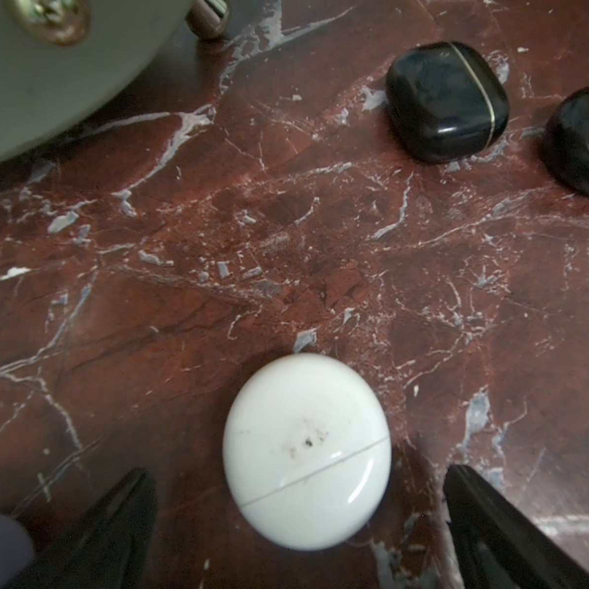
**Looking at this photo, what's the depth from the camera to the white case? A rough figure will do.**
4 inches.

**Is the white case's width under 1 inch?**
No.

